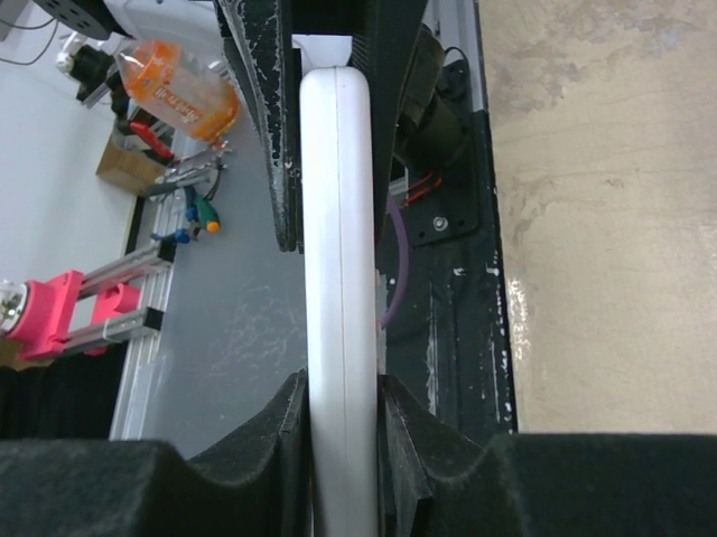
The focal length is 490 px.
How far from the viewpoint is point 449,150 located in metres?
0.45

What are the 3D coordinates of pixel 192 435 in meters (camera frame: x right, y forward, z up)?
(-0.201, 0.579, -0.202)

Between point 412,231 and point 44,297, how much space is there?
75.4cm

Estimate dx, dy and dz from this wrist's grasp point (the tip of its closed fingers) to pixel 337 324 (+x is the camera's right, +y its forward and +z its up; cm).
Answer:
(-0.1, -3.8, 1.5)

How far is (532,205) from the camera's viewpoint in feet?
1.33

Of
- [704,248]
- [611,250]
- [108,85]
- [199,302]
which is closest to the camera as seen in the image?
[704,248]

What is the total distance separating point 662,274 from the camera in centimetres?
32.8

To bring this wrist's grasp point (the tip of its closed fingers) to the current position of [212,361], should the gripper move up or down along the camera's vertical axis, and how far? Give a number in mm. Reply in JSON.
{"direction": "down", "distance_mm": 89}

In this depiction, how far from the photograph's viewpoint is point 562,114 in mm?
418

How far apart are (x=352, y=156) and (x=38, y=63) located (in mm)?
3018

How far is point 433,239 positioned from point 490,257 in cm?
5.8

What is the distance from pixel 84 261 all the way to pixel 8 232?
0.36 m

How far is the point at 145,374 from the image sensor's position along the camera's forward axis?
2.280 ft

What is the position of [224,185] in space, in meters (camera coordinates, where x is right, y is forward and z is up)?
(-0.201, 0.727, 0.125)

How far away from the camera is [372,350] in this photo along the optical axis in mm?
113

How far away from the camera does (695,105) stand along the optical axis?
0.35 metres

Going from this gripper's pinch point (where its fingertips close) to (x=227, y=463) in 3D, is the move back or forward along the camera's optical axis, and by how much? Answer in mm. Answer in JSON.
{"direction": "back", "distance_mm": 116}

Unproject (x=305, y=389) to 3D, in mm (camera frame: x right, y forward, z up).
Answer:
(-12, 110, -28)

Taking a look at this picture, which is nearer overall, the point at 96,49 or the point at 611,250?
the point at 611,250

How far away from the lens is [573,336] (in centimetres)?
35.1

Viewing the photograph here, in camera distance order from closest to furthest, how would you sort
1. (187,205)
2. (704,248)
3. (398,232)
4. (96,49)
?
(704,248), (398,232), (187,205), (96,49)

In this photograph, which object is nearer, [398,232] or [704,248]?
[704,248]

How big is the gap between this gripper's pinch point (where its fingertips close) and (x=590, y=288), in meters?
0.27

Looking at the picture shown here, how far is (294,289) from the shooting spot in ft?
1.81

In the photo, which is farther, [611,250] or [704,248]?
[611,250]

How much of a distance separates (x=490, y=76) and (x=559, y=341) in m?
0.28

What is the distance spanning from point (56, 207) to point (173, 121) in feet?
6.81
